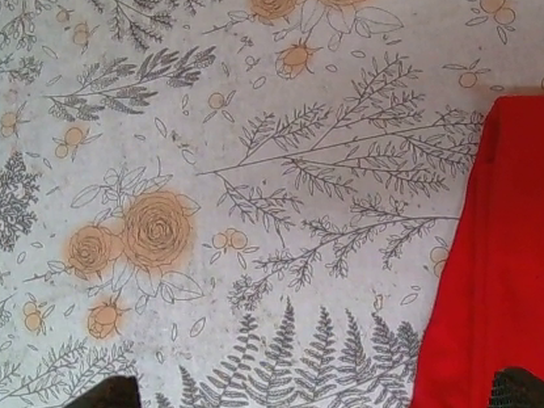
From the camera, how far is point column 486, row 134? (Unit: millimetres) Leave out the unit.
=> 234
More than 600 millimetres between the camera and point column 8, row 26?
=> No
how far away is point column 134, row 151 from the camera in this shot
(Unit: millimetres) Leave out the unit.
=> 291
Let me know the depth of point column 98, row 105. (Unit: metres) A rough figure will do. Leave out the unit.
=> 0.30
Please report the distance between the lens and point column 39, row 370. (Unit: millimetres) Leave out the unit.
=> 285
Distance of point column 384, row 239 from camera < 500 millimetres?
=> Yes
